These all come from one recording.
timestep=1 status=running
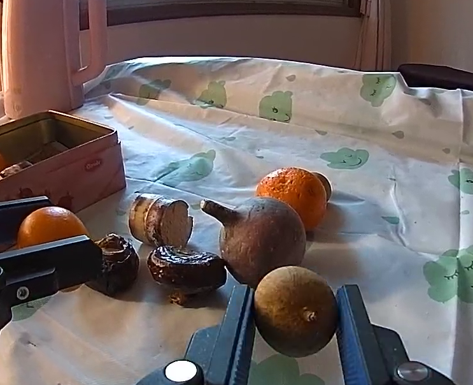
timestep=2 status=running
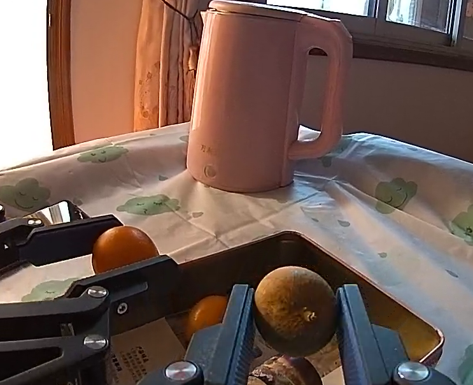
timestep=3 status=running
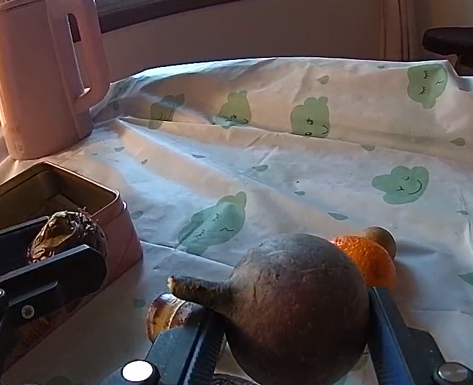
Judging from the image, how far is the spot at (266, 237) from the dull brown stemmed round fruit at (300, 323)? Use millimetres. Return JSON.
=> {"answer_mm": 171}
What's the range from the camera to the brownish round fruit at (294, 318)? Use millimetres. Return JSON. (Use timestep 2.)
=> {"answer_mm": 102}
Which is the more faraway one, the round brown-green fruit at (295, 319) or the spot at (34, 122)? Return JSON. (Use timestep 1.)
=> {"answer": "spot at (34, 122)"}
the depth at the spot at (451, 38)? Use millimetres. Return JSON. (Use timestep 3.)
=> {"answer_mm": 1662}
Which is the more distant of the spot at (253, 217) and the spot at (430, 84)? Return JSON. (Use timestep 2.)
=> {"answer": "spot at (430, 84)"}
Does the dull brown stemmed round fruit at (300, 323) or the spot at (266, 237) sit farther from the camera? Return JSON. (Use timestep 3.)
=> {"answer": "spot at (266, 237)"}
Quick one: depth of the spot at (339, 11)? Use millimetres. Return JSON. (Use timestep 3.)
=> {"answer_mm": 1868}
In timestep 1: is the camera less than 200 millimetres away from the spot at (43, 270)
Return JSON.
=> {"answer": true}
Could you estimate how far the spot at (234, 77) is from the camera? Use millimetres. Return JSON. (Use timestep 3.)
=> {"answer_mm": 450}
